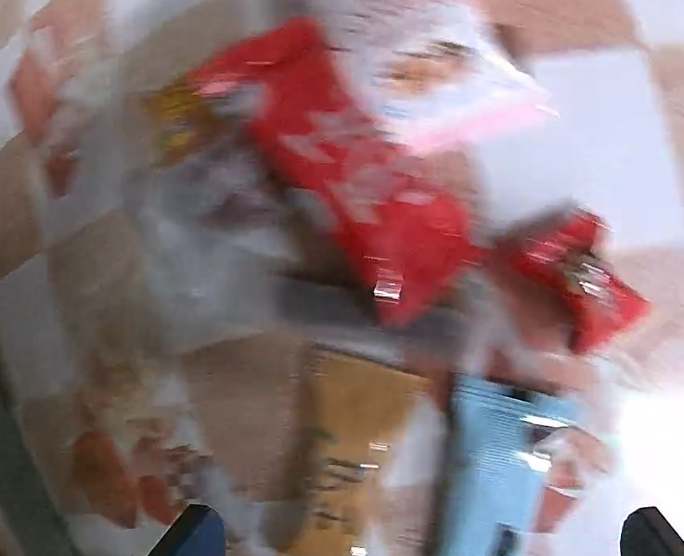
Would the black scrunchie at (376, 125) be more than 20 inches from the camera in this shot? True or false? not in frame
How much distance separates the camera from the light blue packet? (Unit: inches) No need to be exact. 7 inches
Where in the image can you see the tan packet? (350, 454)
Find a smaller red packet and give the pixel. (577, 279)
